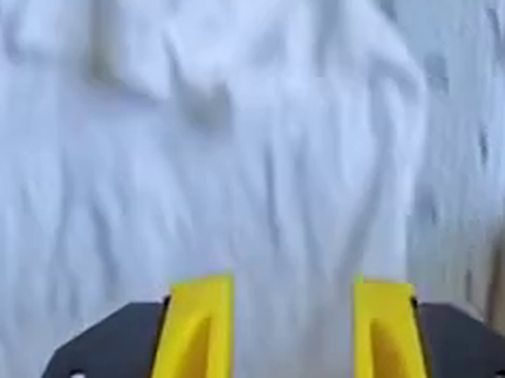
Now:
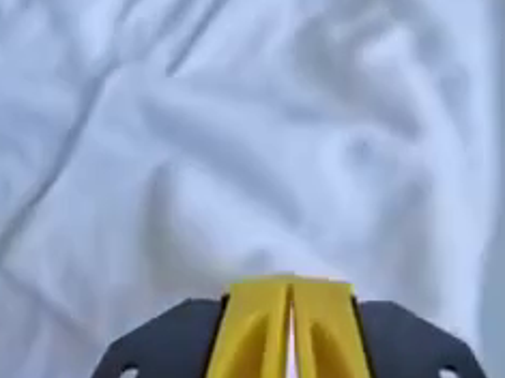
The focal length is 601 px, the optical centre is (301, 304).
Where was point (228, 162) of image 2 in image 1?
out of view
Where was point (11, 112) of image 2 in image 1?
out of view
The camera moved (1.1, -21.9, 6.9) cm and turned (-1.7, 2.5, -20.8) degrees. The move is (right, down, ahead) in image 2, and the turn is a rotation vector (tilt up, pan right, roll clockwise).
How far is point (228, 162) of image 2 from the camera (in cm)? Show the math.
In image 1: out of view, so can't triangulate
Depth by eye ≈ 27.7 cm
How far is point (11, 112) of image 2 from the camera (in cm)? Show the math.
In image 1: out of view, so can't triangulate
Depth by eye ≈ 30.0 cm
